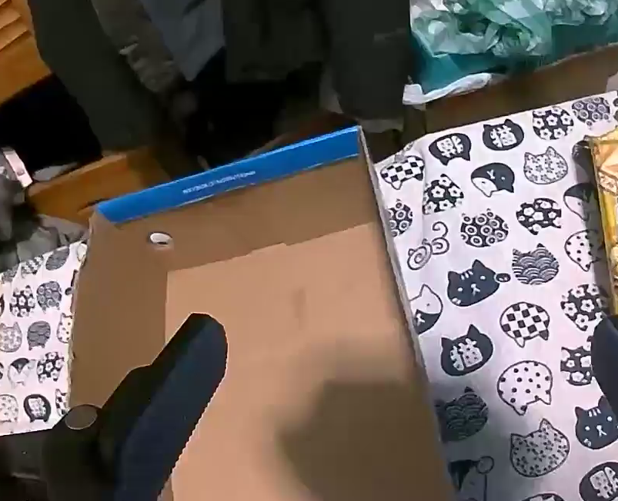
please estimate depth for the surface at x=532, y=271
334 millimetres.
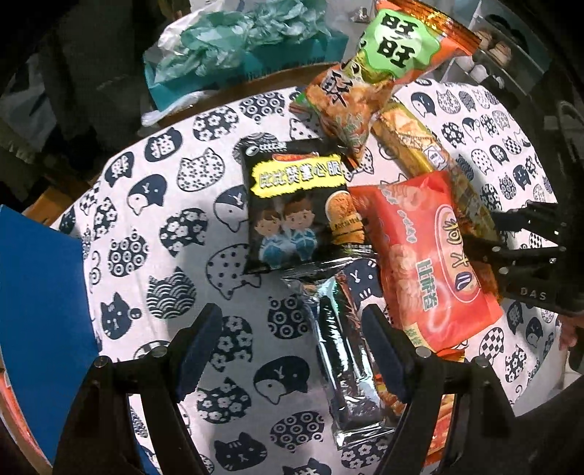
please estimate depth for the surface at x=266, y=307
151 millimetres.
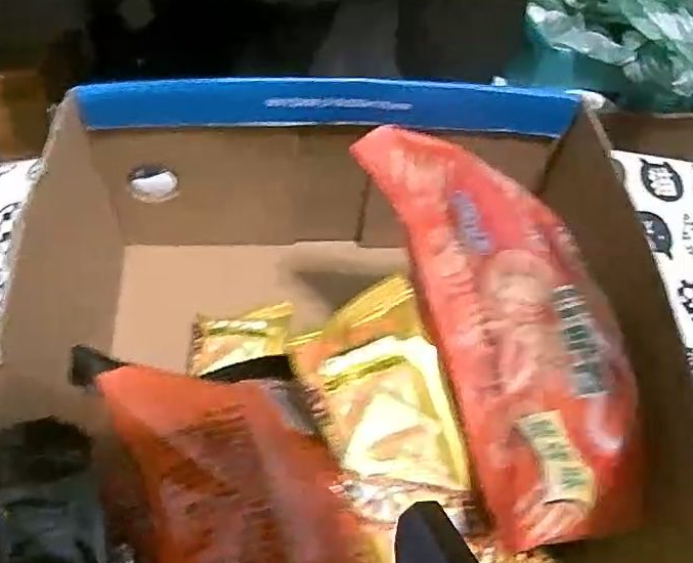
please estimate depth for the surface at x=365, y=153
205 millimetres.
